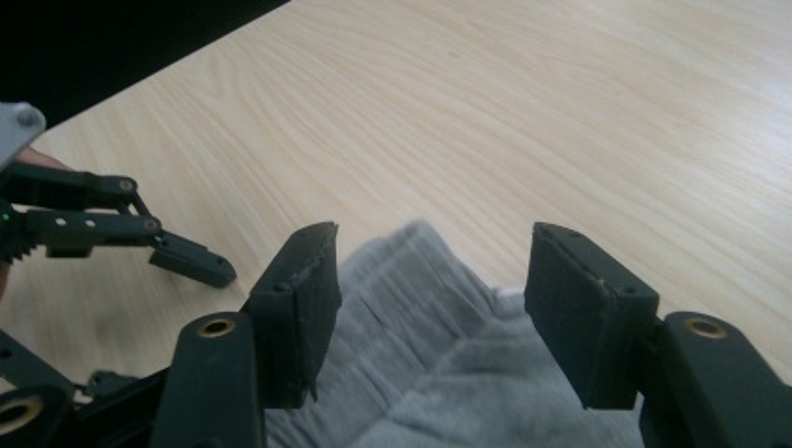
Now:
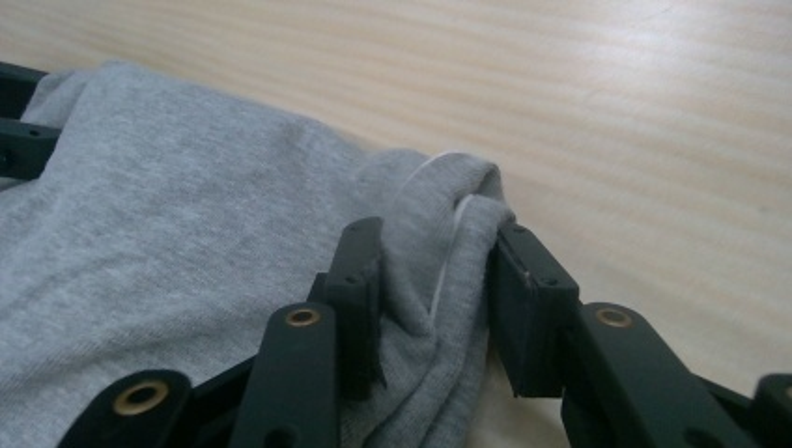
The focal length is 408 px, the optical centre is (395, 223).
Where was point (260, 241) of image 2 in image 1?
out of view
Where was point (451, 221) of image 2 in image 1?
moved
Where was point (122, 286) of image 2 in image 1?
out of view
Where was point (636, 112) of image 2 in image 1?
out of view
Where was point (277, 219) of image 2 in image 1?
out of view
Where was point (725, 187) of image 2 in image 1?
out of view
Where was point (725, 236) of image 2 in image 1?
out of view
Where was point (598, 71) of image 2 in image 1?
out of view
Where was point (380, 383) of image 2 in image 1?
on the gripper
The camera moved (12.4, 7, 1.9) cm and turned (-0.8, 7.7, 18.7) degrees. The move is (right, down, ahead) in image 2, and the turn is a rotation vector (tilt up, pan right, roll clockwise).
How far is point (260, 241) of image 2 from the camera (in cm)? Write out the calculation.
In image 1: out of view, so can't triangulate
Estimated depth ≈ 11.2 cm
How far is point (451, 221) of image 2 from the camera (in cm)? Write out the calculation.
In image 1: it moved, so can't triangulate
Estimated depth ≈ 9.3 cm
